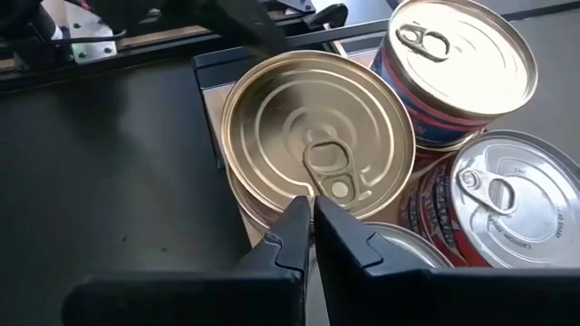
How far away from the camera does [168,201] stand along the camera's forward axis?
35.0cm

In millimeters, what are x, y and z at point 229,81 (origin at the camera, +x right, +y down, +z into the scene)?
(-46, -64, 227)

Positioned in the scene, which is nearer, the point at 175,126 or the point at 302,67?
the point at 302,67

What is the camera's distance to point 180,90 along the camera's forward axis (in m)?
0.42

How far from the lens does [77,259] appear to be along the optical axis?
0.31 metres

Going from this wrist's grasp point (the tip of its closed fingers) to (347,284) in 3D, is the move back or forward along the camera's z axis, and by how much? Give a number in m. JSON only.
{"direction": "back", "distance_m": 0.041}

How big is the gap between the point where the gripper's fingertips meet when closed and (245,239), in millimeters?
252

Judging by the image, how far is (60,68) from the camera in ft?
1.30

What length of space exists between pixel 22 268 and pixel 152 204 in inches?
5.43

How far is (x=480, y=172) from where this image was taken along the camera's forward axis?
0.16 m

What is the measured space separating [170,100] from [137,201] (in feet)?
0.49

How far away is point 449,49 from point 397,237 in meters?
0.12

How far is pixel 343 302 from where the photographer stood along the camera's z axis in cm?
7.2

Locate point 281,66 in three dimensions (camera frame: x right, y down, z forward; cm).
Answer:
(-0.4, -5.2, 15.7)

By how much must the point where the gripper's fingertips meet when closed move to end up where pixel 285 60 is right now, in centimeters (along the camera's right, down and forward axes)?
(-1.3, -7.4, 4.7)

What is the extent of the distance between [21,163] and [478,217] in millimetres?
464

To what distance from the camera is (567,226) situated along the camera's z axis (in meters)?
0.15

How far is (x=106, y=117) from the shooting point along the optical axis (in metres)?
0.39

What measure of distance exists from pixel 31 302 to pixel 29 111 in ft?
0.78

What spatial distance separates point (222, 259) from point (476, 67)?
29.5cm

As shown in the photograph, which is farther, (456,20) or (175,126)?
(175,126)

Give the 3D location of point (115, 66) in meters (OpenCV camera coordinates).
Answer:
(-0.250, -0.140, 0.419)

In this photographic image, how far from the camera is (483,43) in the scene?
0.596 ft

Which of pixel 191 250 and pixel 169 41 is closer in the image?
pixel 191 250

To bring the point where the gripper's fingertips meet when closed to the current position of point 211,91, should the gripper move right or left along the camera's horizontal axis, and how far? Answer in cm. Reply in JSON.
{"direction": "left", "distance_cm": 7.0}

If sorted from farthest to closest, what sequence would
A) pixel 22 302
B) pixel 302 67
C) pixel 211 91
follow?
1. pixel 22 302
2. pixel 211 91
3. pixel 302 67

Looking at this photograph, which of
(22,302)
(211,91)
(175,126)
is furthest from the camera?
(175,126)
